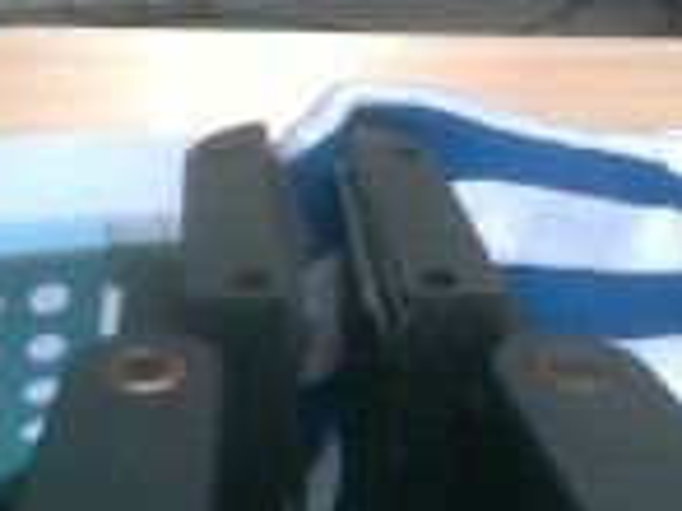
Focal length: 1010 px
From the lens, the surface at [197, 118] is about 0.421m away.
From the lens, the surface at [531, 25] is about 1.872m away.
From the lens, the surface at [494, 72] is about 0.510m away.
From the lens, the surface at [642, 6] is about 2.041m away.
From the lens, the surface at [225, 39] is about 0.467m away.
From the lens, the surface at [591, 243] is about 0.164m away.
